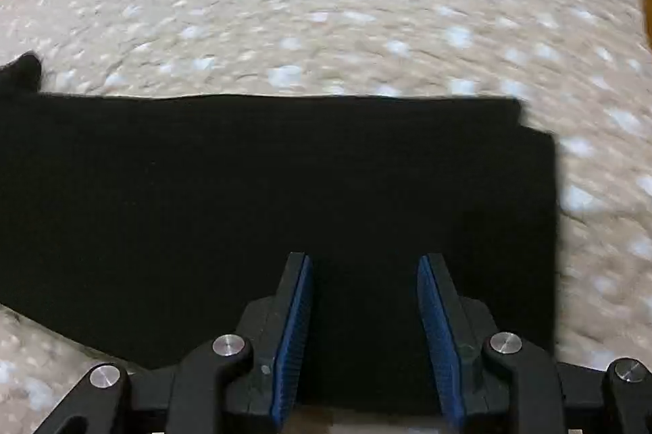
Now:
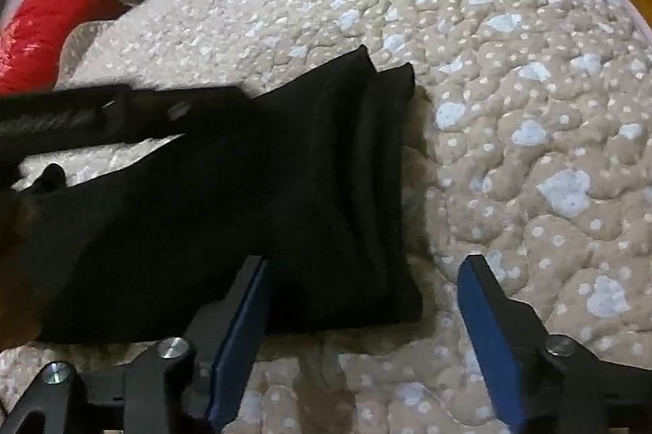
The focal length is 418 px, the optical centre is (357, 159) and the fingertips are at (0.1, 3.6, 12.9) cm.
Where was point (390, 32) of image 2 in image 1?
[510, 75]
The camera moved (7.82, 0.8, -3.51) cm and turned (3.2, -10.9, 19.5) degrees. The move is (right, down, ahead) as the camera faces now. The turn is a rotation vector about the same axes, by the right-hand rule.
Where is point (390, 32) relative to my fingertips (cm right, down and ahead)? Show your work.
In image 1: (510, 75)
Lens distortion: small
Without the rotation = (510, 75) rotated by (-3.2, 10.9, -19.5) degrees = (566, 29)
Disparity in x = 566 − 390 = 176 px
Pixels from centre = 566 − 357 = 209 px
Depth = (focal length × move right − pixels from centre × move ahead) / disparity = (418 × 7.82 − 209 × (-3.51)) / 176 = (3268.76 − (-733.59)) / 176 = 4002.35 / 176 = 22.7 cm
Right of the camera ≈ 1.8 cm
Down from the camera ≈ -7.2 cm
Offset = (right, down, depth) − fingertips = (1.8, -7.2, 22.7) − (0.1, 3.6, 12.9) = (1.7, -10.8, 9.8) cm
Between the fingers? no
